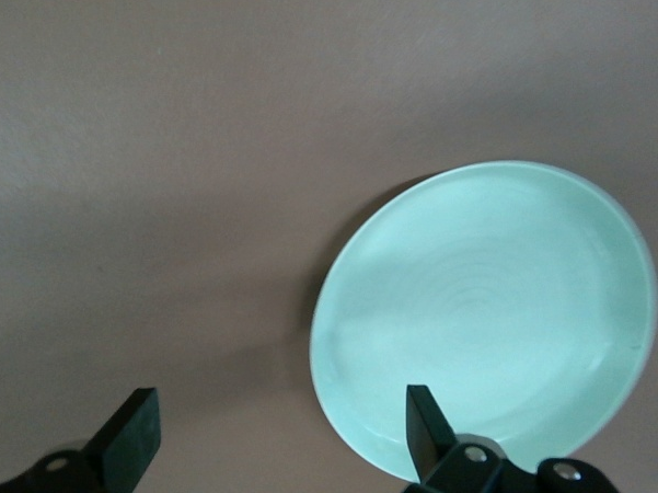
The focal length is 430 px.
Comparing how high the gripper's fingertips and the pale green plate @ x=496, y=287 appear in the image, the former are lower.
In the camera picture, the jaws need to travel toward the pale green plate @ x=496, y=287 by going up.
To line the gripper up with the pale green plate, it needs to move 4.5 inches to the right.
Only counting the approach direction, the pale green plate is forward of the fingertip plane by 2.9 inches.
